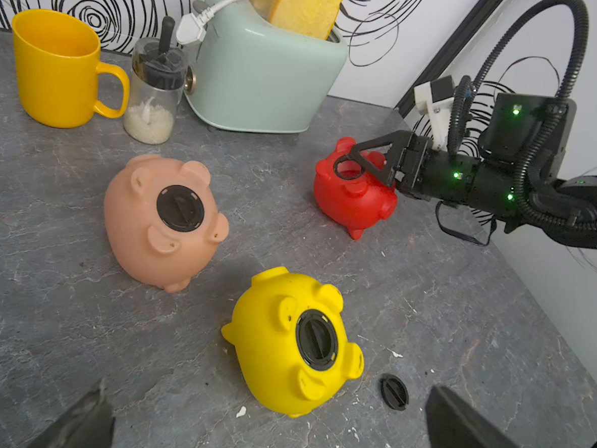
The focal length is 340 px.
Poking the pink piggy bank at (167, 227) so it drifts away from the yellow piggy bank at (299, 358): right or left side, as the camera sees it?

right

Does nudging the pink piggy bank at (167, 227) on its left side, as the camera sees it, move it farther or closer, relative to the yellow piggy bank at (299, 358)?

closer

